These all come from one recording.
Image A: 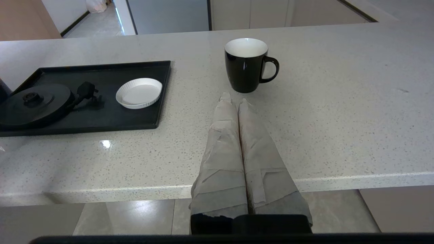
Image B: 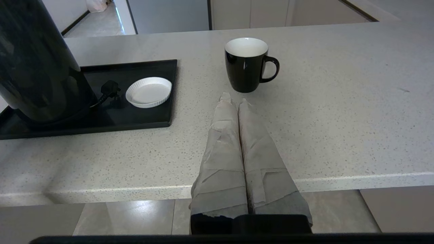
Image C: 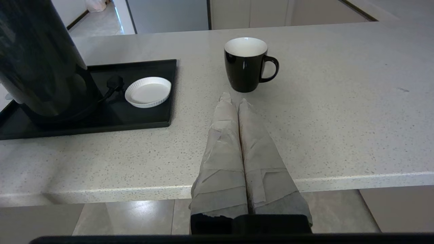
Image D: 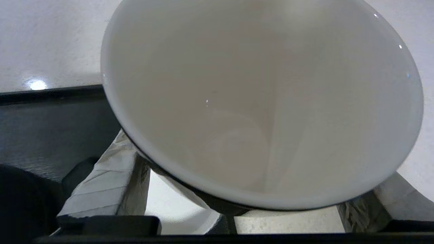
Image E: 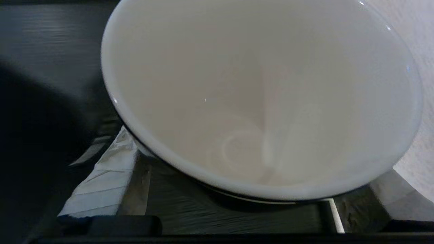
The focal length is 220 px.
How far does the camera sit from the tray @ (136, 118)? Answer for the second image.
about 434 millimeters
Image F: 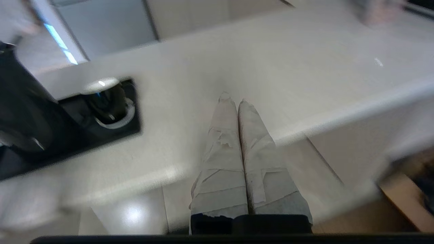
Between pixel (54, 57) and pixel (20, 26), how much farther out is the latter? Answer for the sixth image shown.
about 671 millimeters
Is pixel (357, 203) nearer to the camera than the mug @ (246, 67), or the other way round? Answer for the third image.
the mug @ (246, 67)
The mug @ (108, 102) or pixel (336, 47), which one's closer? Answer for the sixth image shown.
the mug @ (108, 102)
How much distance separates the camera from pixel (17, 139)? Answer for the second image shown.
about 409 millimeters
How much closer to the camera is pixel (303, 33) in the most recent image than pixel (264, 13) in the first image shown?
1006 millimeters
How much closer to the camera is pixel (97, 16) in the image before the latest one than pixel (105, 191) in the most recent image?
259 millimeters
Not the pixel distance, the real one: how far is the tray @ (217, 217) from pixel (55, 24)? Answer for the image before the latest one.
about 205 millimeters
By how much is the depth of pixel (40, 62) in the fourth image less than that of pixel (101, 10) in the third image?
3386 millimeters
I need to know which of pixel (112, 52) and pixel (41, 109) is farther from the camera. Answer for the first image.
pixel (112, 52)
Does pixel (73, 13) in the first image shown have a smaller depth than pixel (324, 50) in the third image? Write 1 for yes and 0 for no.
0
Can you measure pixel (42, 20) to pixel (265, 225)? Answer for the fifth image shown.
about 241 millimeters
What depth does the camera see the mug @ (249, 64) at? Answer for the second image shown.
about 425 millimeters
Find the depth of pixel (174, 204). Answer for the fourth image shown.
about 213 millimeters
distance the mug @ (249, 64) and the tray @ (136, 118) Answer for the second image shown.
about 247 millimeters
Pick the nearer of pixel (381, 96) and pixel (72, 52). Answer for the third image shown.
pixel (72, 52)
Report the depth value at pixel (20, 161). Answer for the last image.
about 504 millimeters
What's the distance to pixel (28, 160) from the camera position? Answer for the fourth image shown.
about 217 millimeters
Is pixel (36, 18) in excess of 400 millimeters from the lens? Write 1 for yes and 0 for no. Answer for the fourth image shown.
0
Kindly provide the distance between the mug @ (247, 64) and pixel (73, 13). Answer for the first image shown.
about 3897 millimeters
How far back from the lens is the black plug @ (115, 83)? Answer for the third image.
about 487 millimeters
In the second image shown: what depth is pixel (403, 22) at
about 731 millimeters
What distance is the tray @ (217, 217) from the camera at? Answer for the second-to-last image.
about 148 millimeters
